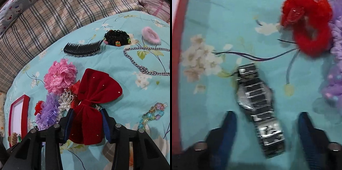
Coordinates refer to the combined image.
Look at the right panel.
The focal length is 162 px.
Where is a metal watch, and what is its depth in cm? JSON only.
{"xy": [259, 105], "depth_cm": 11.8}
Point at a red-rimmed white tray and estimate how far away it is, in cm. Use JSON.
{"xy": [177, 49], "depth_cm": 11.7}
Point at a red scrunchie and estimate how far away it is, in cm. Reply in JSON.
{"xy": [308, 25], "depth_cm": 13.7}
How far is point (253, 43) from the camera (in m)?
0.143
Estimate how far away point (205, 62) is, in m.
0.127
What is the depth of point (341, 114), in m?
0.119
